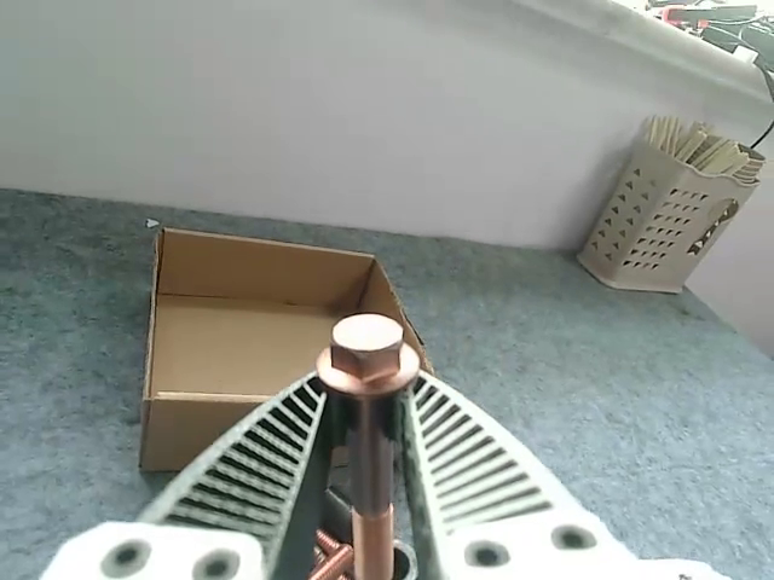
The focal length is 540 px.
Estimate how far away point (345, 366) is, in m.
0.12
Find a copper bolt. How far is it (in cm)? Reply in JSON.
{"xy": [365, 353], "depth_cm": 11.2}
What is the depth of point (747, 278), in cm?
86.9
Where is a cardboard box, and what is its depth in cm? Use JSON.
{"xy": [207, 428], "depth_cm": 25.4}
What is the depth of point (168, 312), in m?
0.36
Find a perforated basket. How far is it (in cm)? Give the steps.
Pixel: (668, 212)
Edges: (631, 289), (694, 168)
Size in pixels = sqrt((694 - 631)**2 + (289 - 168)**2) = 136 px
True size ~ 15.7 cm
Depth = focal length * true size / size in pixels = 540 * 15.7 / 136 = 62.3 cm
